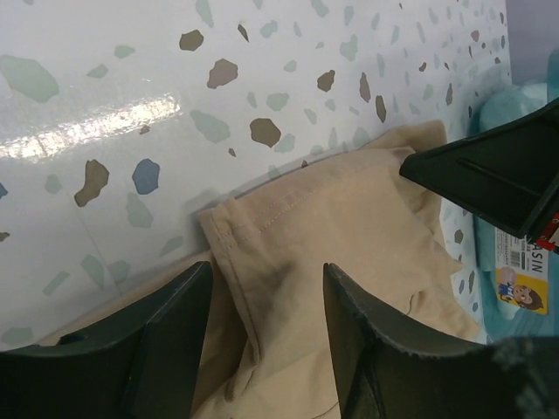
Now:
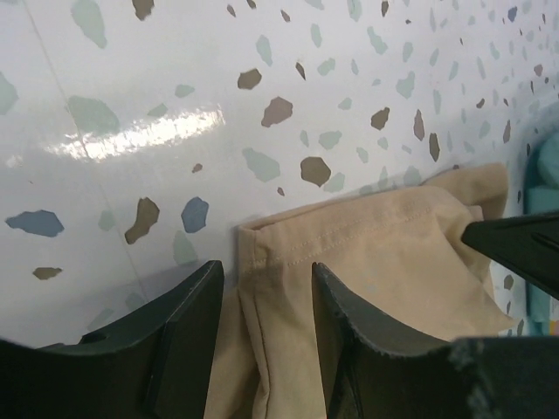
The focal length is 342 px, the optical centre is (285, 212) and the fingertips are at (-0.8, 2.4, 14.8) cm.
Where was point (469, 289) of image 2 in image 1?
[420, 237]
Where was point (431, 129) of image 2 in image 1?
[377, 91]
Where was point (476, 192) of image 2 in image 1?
[420, 148]
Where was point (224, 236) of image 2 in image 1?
[178, 197]
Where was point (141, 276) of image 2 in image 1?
[96, 239]
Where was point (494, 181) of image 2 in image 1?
[436, 138]
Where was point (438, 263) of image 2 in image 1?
[390, 215]
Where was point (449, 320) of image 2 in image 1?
[405, 269]
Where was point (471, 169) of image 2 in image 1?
[413, 127]
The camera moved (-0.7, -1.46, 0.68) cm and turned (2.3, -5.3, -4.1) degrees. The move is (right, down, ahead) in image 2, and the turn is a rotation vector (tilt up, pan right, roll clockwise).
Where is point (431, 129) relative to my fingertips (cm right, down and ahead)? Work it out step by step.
Same point in image 1: (377, 91)
Lens distortion: small
Without the rotation = (377, 91) rotated by (-2.3, 5.3, 4.1) degrees = (419, 111)
Disparity in y = 111 − 129 = -18 px
Pixels from centre = 111 − 212 = -101 px
Depth = (focal length × move down − pixels from centre × move ahead) / disparity = (342 × (-1.46) − (-101) × 0.68) / (-18) = (-499.32 − (-68.68)) / (-18) = -430.64 / (-18) = 23.9 cm
Right of the camera ≈ 10.4 cm
Down from the camera ≈ -5.8 cm
Offset = (right, down, depth) − fingertips = (10.4, -5.8, 23.9) − (-0.8, 2.4, 14.8) = (11.2, -8.2, 9.1) cm
Between the fingers? no
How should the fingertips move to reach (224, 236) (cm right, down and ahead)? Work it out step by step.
Same point in image 1: (178, 197)
Lens distortion: small
Without the rotation = (178, 197) rotated by (-2.3, 5.3, 4.1) degrees = (213, 205)
Disparity in y = 205 − 236 = -31 px
Pixels from centre = 205 − 212 = -7 px
Depth = (focal length × move down − pixels from centre × move ahead) / disparity = (342 × (-1.46) − (-7) × 0.68) / (-31) = (-499.32 − (-4.76)) / (-31) = -494.56 / (-31) = 16.0 cm
Right of the camera = (x − centre x) × depth / focal length = (224 − 285) × 16.0 / 342 = -2.9 cm
Down from the camera = (y − centre y) × depth / focal length = (236 − 212) × 16.0 / 342 = 1.1 cm
Offset = (right, down, depth) − fingertips = (-2.9, 1.1, 16.0) − (-0.8, 2.4, 14.8) = (-2.1, -1.3, 1.2) cm
Between the fingers? no
